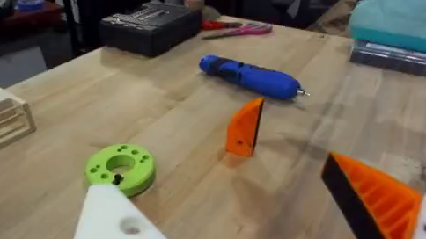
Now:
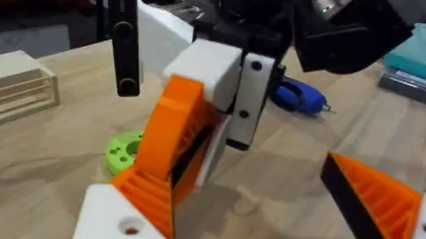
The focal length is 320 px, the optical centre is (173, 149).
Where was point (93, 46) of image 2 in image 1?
[66, 64]
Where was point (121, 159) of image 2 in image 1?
[102, 176]
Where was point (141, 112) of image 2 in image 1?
[119, 126]
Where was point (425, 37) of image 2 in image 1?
[389, 6]
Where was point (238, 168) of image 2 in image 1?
[222, 166]
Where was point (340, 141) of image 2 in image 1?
[319, 123]
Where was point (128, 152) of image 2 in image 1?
[108, 168]
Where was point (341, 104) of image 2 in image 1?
[317, 85]
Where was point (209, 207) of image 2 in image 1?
[196, 211]
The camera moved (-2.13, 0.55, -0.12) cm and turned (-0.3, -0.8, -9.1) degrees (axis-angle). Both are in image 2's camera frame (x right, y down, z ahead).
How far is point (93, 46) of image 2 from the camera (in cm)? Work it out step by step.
In image 1: (66, 64)
Lens distortion: small
With the camera's turn undone = (66, 64) rotated by (0.3, 0.8, 9.1) degrees = (86, 47)
Disparity in x = 86 - 93 = -7 px, too small to triangulate
Estimated depth: about 71.0 cm
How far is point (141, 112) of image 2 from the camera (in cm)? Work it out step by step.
In image 1: (119, 126)
Lens distortion: small
With the camera's turn undone = (119, 126) rotated by (0.3, 0.8, 9.1) degrees = (128, 116)
Disparity in x = 128 - 141 = -13 px
Pixels from centre = 128 - 173 = -45 px
Depth = (focal length * move right - pixels from centre * move ahead) / disparity = (320 * (-2.13) - (-45) * (-0.12)) / (-13) = (-681.6 - 5.4) / (-13) = -687 / (-13) = 52.8 cm
